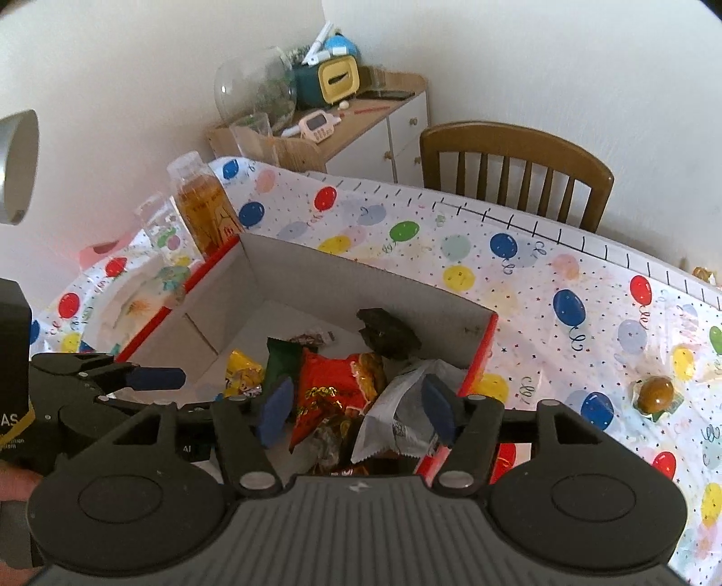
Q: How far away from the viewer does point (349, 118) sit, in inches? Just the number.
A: 29.6
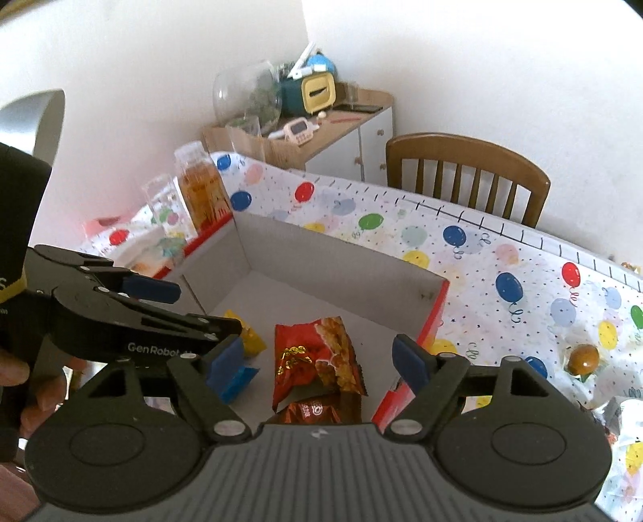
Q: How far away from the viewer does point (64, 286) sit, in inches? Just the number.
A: 4.6
